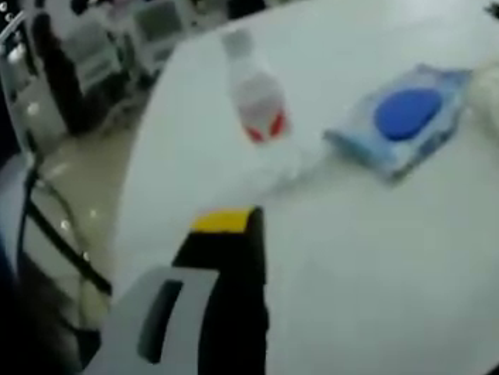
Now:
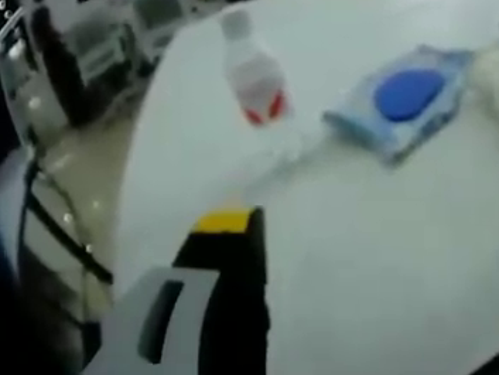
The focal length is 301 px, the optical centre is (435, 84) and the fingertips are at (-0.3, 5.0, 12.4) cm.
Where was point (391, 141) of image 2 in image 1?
[390, 160]
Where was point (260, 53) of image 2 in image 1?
[262, 71]
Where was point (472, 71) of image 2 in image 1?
[471, 89]
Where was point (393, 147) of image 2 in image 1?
[392, 166]
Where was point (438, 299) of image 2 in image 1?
[437, 311]
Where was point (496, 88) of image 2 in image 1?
[495, 106]
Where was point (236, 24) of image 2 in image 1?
[238, 42]
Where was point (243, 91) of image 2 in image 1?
[245, 108]
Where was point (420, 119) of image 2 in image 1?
[419, 138]
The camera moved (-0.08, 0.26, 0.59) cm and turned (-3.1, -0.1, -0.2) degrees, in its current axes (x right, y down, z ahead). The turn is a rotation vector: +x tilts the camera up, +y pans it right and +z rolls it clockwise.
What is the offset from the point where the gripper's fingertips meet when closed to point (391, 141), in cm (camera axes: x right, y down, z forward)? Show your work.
Same point in image 1: (390, 160)
Lens distortion: small
Corrected for the turn = (390, 160) rotated by (3.1, 0.1, 0.2) degrees = (391, 143)
Shift in y = 143 − 141 = 2 px, too small to triangulate
Depth ≈ 31.3 cm
Right of the camera = (x − centre x) × depth ÷ focal length = (391 − 435) × 31.3 ÷ 301 = -4.6 cm
Down from the camera = (y − centre y) × depth ÷ focal length = (141 − 84) × 31.3 ÷ 301 = 5.9 cm
Offset = (right, down, depth) − fingertips = (-4.6, 5.9, 31.3) − (-0.3, 5.0, 12.4) = (-4.3, 0.9, 18.9) cm
Would closing now pinch that exact spot? no
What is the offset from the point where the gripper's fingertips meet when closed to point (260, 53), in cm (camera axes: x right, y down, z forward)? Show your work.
Same point in image 1: (262, 71)
Lens distortion: too large to triangulate
Depth ≈ 24.4 cm
Right of the camera ≈ -16.1 cm
Down from the camera ≈ -2.9 cm
Offset = (right, down, depth) − fingertips = (-16.1, -2.9, 24.4) − (-0.3, 5.0, 12.4) = (-15.8, -7.9, 12.0) cm
Would closing now pinch that exact spot? no
